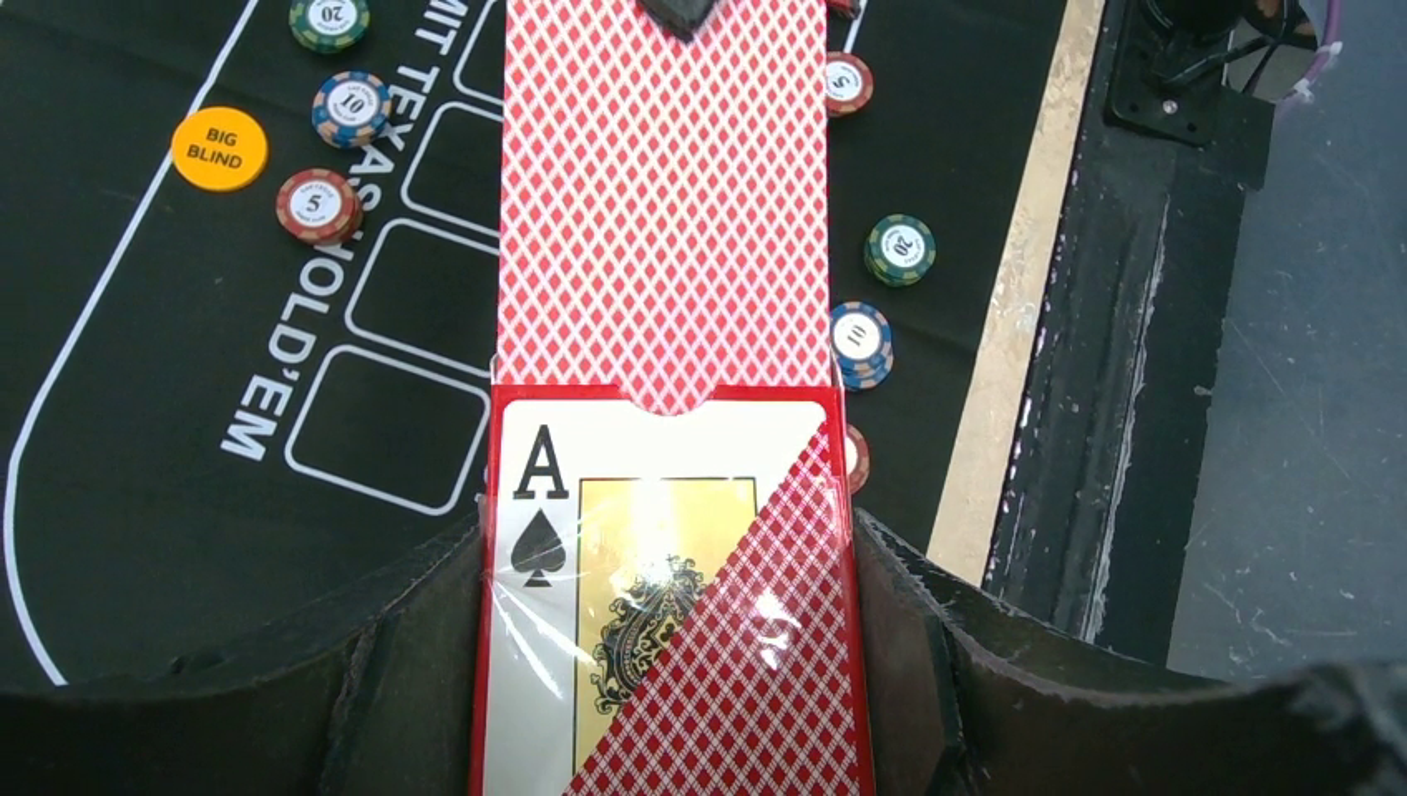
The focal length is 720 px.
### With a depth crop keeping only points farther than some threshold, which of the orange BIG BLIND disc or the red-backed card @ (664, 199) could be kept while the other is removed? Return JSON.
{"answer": "the orange BIG BLIND disc"}

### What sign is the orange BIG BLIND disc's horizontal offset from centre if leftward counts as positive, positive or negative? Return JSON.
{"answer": "positive"}

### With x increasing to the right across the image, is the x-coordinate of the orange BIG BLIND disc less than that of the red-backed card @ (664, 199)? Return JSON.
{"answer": "yes"}

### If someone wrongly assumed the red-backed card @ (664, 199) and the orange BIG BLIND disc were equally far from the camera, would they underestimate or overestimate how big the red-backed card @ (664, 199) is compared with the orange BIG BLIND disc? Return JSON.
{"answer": "overestimate"}

